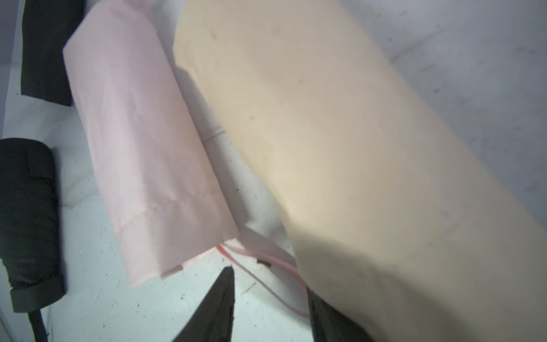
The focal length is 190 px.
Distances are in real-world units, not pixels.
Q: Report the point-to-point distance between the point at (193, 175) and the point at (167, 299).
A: Roughly 9.8 cm.
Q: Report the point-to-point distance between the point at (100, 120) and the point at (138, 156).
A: Roughly 3.4 cm.
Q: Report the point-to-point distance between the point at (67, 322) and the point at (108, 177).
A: Roughly 21.6 cm.
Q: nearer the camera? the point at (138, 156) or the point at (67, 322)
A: The point at (138, 156).
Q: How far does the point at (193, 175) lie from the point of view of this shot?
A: Roughly 11.2 cm.
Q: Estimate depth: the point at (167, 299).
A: Roughly 14.2 cm.
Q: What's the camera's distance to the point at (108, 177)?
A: Roughly 10.3 cm.
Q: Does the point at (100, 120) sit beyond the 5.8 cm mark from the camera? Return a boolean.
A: True
